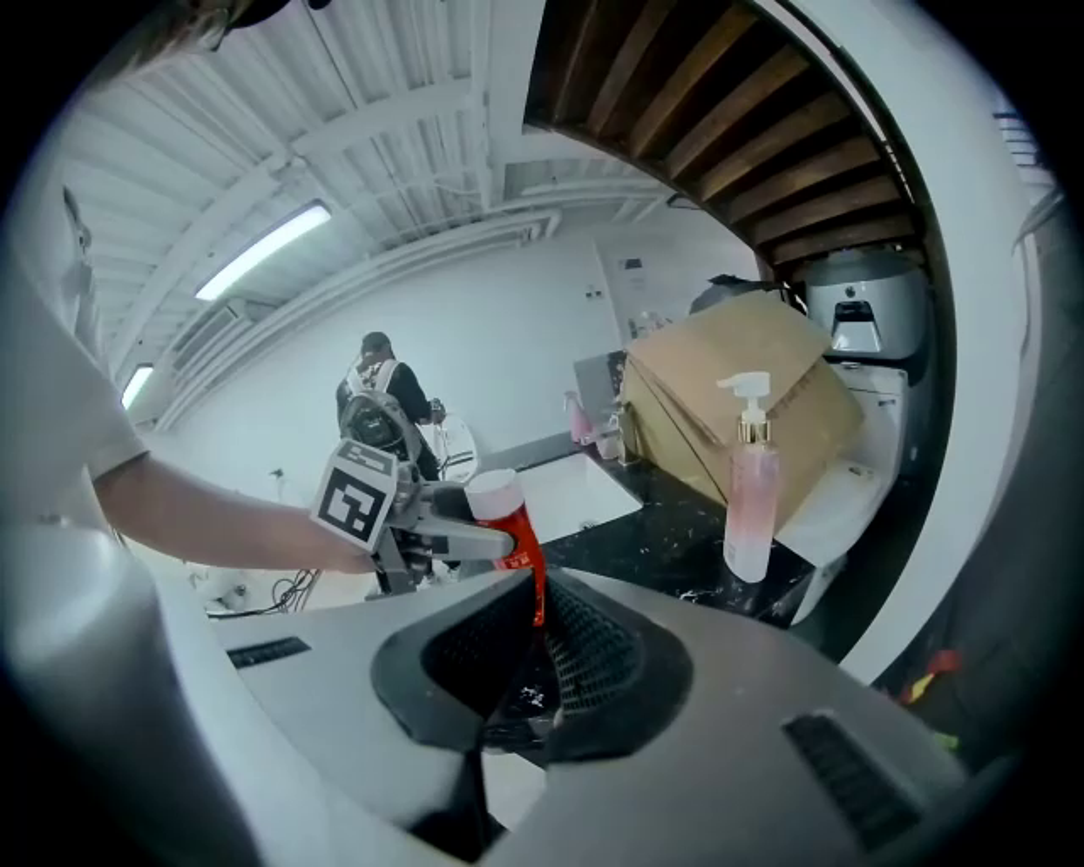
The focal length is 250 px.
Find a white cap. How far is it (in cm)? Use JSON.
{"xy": [495, 495], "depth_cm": 24.3}
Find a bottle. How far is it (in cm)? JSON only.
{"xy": [754, 459], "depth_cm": 22.6}
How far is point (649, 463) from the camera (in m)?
0.66
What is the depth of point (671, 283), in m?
2.76
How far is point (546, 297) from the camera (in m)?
2.52
